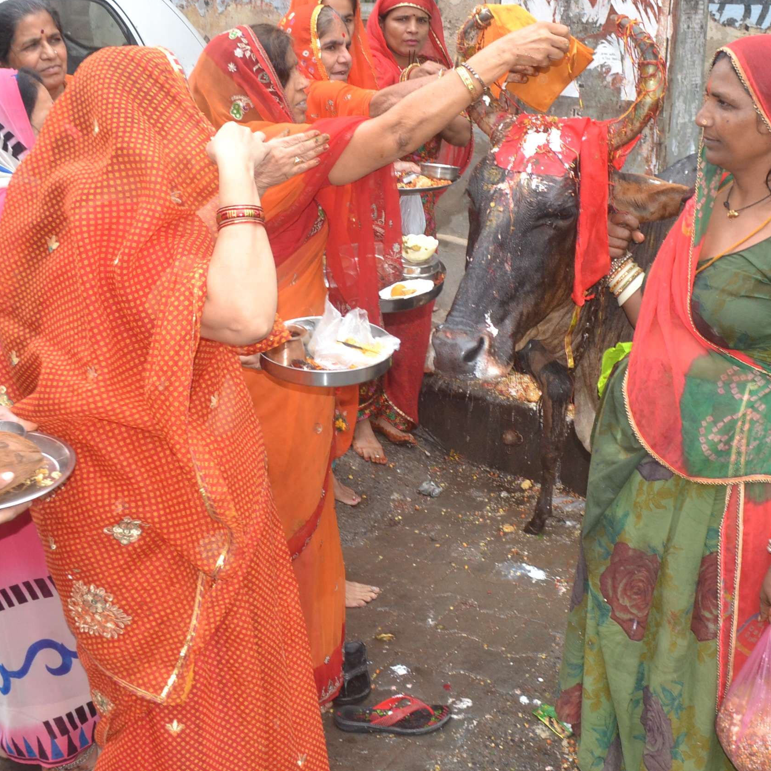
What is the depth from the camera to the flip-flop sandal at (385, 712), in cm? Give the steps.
Opposite edges: (333, 714), (450, 714)
Actual span across the line of sight ≈ 36.4 cm
Span in pixels = 450 - 333 = 117 px
Focal length ≈ 1100 px
Distance = focal length · actual span / span in pixels = 1100 · 36.4 / 117 = 342.2 cm
